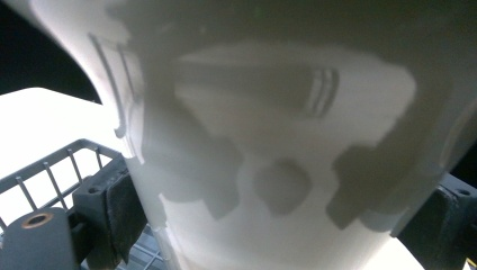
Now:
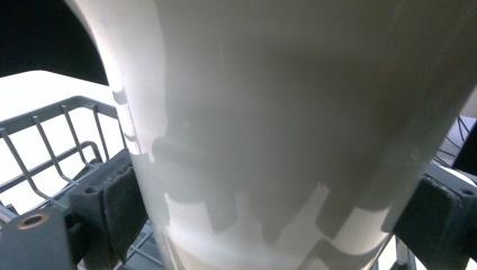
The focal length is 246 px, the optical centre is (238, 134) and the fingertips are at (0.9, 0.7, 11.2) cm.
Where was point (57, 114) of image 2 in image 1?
[64, 157]
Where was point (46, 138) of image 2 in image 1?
[54, 179]
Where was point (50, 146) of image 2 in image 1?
[56, 185]
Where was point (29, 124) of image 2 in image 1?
[40, 169]
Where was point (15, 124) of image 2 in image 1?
[28, 171]
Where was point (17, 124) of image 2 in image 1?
[30, 171]
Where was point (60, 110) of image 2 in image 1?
[66, 154]
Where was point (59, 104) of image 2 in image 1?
[65, 148]
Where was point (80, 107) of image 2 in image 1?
[83, 148]
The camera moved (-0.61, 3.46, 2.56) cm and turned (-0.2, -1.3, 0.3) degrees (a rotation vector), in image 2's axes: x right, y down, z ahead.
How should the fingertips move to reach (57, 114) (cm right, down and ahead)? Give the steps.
In image 1: (64, 157)
Lens distortion: small
With the camera's turn undone = (64, 157) rotated by (0.2, 1.3, -0.3) degrees = (72, 157)
Disparity in y = 157 − 114 = 43 px
Pixels from centre = 157 − 134 = 23 px
Depth = (focal length × move down − pixels from centre × move ahead) / disparity = (246 × 3.46 − 23 × 2.56) / 43 = (851.16 − 58.88) / 43 = 792.28 / 43 = 18.4 cm
Right of the camera ≈ -13.7 cm
Down from the camera ≈ -1.6 cm
Offset = (right, down, depth) − fingertips = (-13.7, -1.6, 18.4) − (0.9, 0.7, 11.2) = (-14.6, -2.3, 7.2) cm
If I closed now, would that point be between the fingertips? no
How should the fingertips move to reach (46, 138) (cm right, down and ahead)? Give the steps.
In image 1: (54, 179)
Lens distortion: small
With the camera's turn undone = (54, 179) rotated by (0.2, 1.3, -0.3) degrees = (63, 178)
Disparity in y = 178 − 138 = 40 px
Pixels from centre = 178 − 134 = 44 px
Depth = (focal length × move down − pixels from centre × move ahead) / disparity = (246 × 3.46 − 44 × 2.56) / 40 = (851.16 − 112.64) / 40 = 738.52 / 40 = 18.5 cm
Right of the camera = (x − centre x) × depth / focal length = (46 − 238) × 18.5 / 246 = -14.4 cm
Down from the camera = (y − centre y) × depth / focal length = (138 − 134) × 18.5 / 246 = 0.3 cm
Offset = (right, down, depth) − fingertips = (-14.4, 0.3, 18.5) − (0.9, 0.7, 11.2) = (-15.3, -0.4, 7.3) cm
If I closed now, would that point be between the fingertips? no
